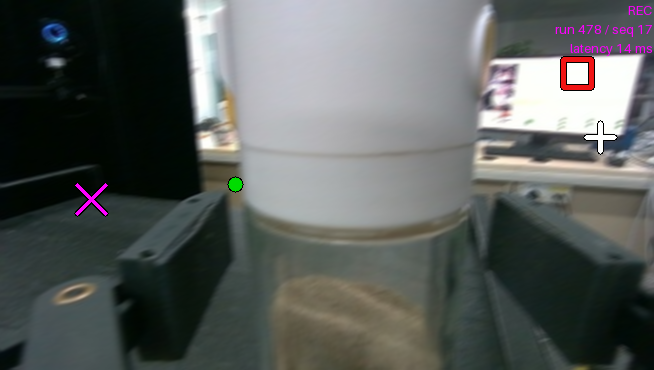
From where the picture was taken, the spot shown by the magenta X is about thirty-three centimetres away.
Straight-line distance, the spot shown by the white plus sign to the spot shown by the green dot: one hundred sixty-eight centimetres.
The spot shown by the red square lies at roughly one hundred forty centimetres from the camera.
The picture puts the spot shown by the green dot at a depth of one hundred seventy-two centimetres.
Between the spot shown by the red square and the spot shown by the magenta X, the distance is one hundred seventy-four centimetres.
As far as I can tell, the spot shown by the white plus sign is one hundred forty-two centimetres from the camera.
